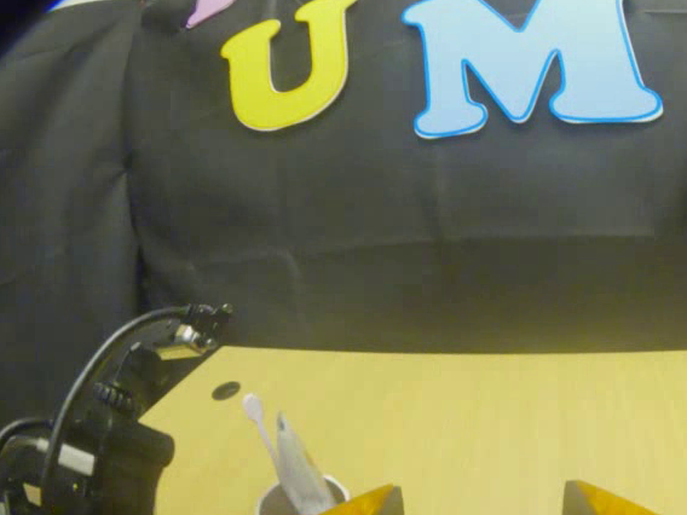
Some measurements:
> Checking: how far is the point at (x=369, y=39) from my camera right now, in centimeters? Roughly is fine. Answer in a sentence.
Measured from the camera, the point at (x=369, y=39) is 58 cm away.
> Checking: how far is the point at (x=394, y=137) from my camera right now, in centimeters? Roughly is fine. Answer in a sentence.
Measured from the camera, the point at (x=394, y=137) is 60 cm away.
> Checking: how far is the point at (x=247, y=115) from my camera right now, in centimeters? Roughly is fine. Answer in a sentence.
Measured from the camera, the point at (x=247, y=115) is 72 cm away.
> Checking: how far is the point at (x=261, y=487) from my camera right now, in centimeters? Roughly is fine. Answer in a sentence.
Measured from the camera, the point at (x=261, y=487) is 36 cm away.
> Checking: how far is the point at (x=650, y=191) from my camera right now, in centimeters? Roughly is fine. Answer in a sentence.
Measured from the camera, the point at (x=650, y=191) is 40 cm away.
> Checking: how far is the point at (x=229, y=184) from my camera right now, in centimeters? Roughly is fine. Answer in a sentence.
Measured from the camera, the point at (x=229, y=184) is 77 cm away.
